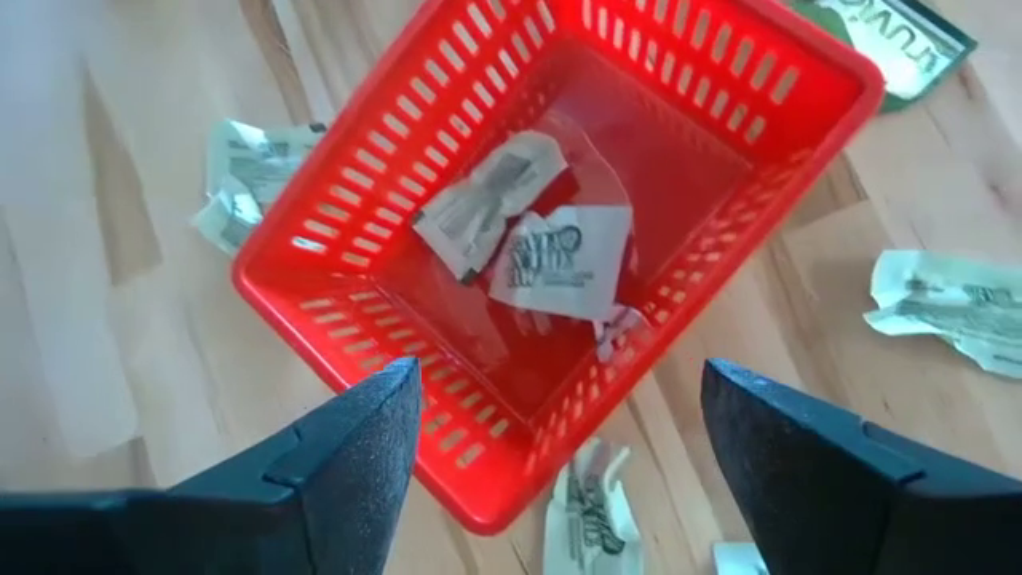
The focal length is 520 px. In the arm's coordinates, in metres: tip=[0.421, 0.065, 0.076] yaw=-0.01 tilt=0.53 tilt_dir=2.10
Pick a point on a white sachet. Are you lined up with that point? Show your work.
White sachet: at (559, 261)
Spot straight below the gripper: (602, 365)
Error right in the picture ≈ -0.016 m
Error up in the picture ≈ 0.035 m
Picture right, in the arm's axes = (cos(yaw), sin(yaw)) = (cos(-0.01), sin(-0.01)) = (1.000, -0.010)
Picture up, in the arm's axes = (-sin(yaw), cos(yaw)) = (0.010, 1.000)
Move = error right * picture right + error up * picture up = -0.016 * (1.000, -0.010) + 0.035 * (0.010, 1.000) = (-0.016, 0.035) m
Target = tip + move = (0.421, 0.065) + (-0.016, 0.035) = (0.405, 0.100) m
Length of the move = sqrt((-0.016)^2 + 0.035^2) = 0.038 m
Lined up (within 0.02 m)? 0.038 >= 0.02, so no
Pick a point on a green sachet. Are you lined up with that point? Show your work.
Green sachet: at (917, 47)
Spot straight below the gripper: (602, 365)
Error right in the picture ≈ 0.099 m
Error up in the picture ≈ 0.102 m
Picture right, in the arm's axes = (cos(yaw), sin(yaw)) = (cos(-0.01), sin(-0.01)) = (1.000, -0.010)
Picture up, in the arm's axes = (-sin(yaw), cos(yaw)) = (0.010, 1.000)
Move = error right * picture right + error up * picture up = 0.099 * (1.000, -0.010) + 0.102 * (0.010, 1.000) = (0.100, 0.101) m
Target = tip + move = (0.421, 0.065) + (0.100, 0.101) = (0.521, 0.166) m
Length of the move = sqrt(0.100^2 + 0.101^2) = 0.142 m
Lined up (within 0.02 m)? 0.142 >= 0.02, so no
